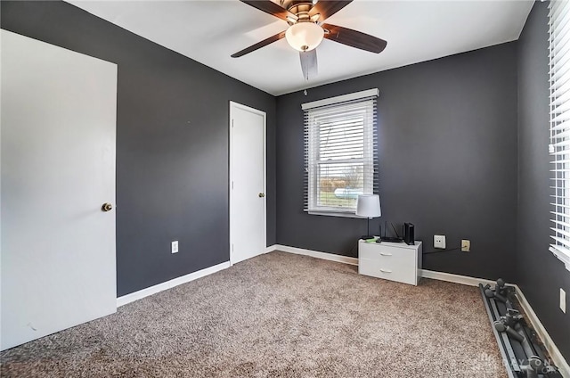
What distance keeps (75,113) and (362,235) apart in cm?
311

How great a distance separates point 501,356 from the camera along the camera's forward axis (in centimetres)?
156

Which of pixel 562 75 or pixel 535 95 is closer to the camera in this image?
pixel 562 75

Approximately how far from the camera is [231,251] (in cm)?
338

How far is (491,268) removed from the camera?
2.61 m

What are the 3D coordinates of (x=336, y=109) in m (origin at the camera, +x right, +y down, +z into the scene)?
(0.68, -1.06, 3.52)

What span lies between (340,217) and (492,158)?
5.73 ft

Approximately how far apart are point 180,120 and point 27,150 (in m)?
1.31

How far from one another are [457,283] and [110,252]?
326 centimetres

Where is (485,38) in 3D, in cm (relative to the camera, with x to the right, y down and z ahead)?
(187, -140, 246)

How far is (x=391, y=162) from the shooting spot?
3.17m

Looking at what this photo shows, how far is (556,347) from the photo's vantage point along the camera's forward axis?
155 centimetres

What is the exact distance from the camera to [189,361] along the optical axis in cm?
155

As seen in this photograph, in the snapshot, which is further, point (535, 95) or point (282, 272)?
point (282, 272)

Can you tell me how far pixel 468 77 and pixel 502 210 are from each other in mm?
1385

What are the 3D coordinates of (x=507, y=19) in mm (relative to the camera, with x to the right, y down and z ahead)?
(1826, -1394, 2168)

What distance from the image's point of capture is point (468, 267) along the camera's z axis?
271cm

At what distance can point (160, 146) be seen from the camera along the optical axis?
8.59 feet

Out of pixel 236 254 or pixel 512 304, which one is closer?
pixel 512 304

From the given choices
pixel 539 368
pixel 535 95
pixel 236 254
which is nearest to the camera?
pixel 539 368

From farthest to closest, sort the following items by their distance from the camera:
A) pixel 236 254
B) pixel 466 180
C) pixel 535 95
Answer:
pixel 236 254, pixel 466 180, pixel 535 95

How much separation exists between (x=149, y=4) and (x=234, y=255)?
8.89 feet

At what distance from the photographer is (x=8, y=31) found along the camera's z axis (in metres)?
1.66
